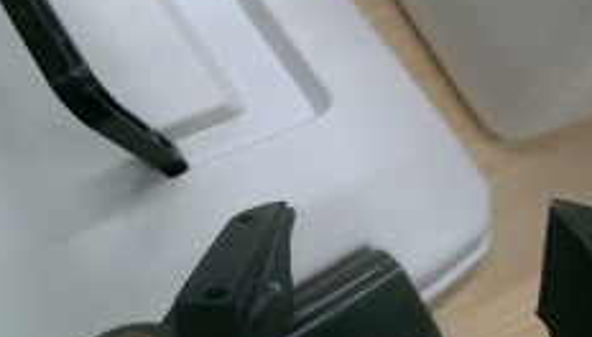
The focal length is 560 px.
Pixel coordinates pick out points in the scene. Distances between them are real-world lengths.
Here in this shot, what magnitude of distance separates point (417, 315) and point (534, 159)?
0.316 ft

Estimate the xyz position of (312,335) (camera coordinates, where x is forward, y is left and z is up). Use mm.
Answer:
(143, -5, -44)

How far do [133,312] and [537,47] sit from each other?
15.3 centimetres

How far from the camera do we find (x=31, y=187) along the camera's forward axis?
0.176 meters

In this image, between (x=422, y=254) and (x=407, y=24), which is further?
(x=407, y=24)

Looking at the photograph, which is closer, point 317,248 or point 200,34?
point 317,248

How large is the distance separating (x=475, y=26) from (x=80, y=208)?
148mm

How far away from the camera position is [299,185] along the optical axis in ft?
0.618

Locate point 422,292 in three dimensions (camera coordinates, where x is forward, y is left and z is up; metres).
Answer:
(0.177, -0.042, -0.041)

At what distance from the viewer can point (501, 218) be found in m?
0.196

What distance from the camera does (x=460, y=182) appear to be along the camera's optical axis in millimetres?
198

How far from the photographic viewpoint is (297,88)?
0.206m

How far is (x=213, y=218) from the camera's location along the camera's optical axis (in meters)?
0.179

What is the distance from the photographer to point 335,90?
8.19 inches

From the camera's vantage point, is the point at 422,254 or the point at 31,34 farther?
the point at 422,254

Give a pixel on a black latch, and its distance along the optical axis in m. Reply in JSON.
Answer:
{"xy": [348, 335], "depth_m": 0.144}

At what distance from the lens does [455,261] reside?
18.3 centimetres

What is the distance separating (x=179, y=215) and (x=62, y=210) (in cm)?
3.4
